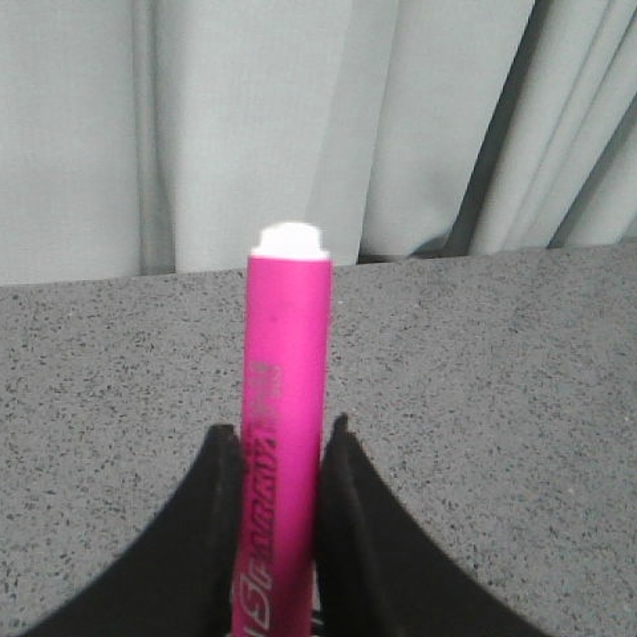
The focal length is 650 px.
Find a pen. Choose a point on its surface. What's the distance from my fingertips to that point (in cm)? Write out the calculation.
Where the fingertips would meet: pixel (282, 478), depth ≈ 11.6 cm
Pen: pixel (284, 400), depth ≈ 9.8 cm
Ahead = object depth - fingertip depth = 9.8 - 11.6 = -1.8 cm
Right of the fingertips ≈ 0.0 cm
Down from the fingertips ≈ -1.7 cm
Straight-line distance = √(ahead² + right² + down²) = √((-1.8)² + 0.0² + (-1.7)²) = 2.5 cm
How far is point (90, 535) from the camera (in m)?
0.263
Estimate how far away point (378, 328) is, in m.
0.395
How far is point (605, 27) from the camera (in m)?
0.385
